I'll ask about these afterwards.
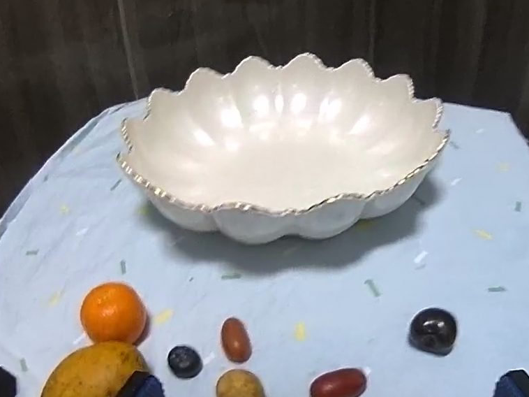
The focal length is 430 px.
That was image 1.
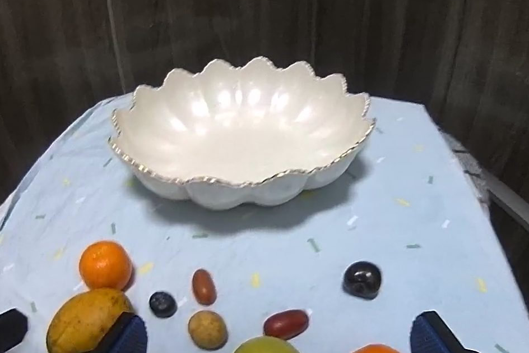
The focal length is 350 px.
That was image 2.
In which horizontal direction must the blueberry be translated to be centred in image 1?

left

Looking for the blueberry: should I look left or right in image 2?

right

